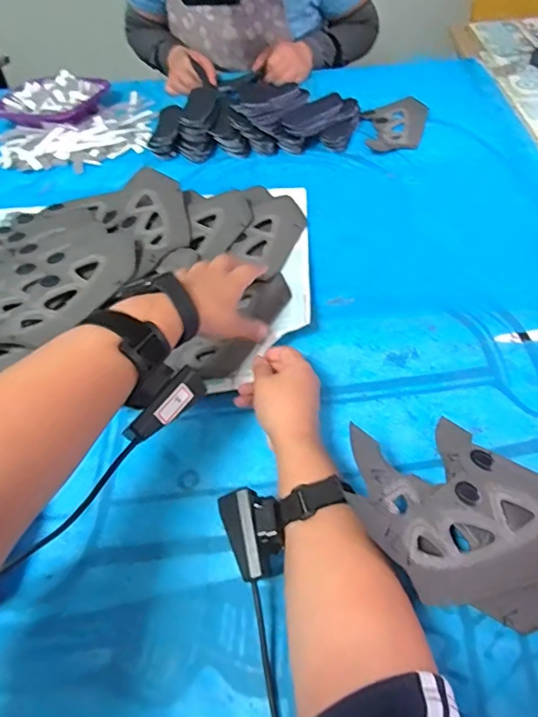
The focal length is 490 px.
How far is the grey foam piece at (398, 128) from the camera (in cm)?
88.0
